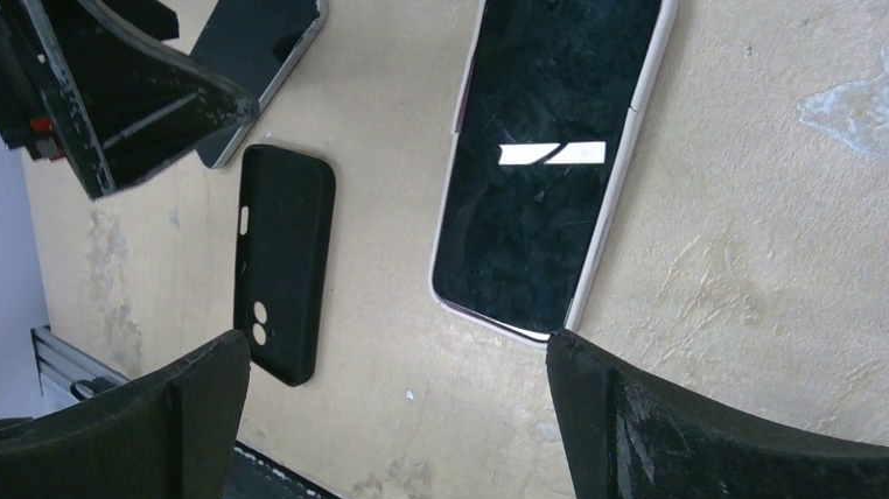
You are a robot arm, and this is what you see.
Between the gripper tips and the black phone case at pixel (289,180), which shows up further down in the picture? the gripper tips
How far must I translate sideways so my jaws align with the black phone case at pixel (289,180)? left 6.8 centimeters
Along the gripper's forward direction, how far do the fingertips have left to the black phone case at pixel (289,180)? approximately 16.4 centimeters
